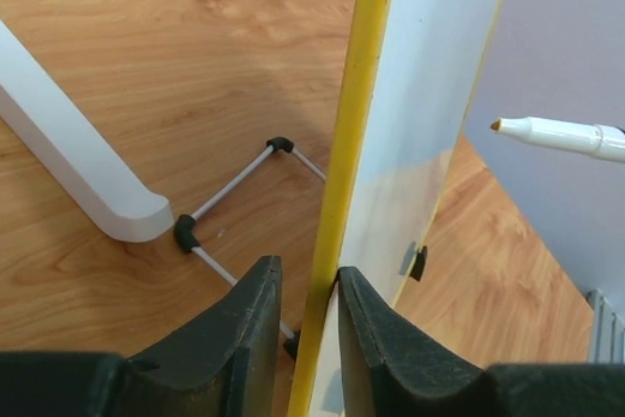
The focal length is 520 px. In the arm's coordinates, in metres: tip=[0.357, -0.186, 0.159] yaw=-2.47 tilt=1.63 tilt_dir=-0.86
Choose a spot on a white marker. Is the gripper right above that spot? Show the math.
White marker: pixel (613, 144)
Going straight down, the gripper lands at: (307, 271)
Error right in the picture ≈ 0.053 m
Error up in the picture ≈ 0.026 m
Picture right, in the arm's axes = (cos(yaw), sin(yaw)) = (cos(-2.47), sin(-2.47)) = (-0.783, -0.622)
Picture up, in the arm's axes = (-sin(yaw), cos(yaw)) = (0.622, -0.783)
Move = error right · picture right + error up · picture up = 0.053 · (-0.783, -0.622) + 0.026 · (0.622, -0.783) = (-0.025, -0.053) m
Goal = tip + move = (0.357, -0.186) + (-0.025, -0.053) = (0.332, -0.239) m
Length of the move = √((-0.025)² + (-0.053)²) = 0.059 m
Lined up (within 0.02 m)? 0.059 ≥ 0.02, so no
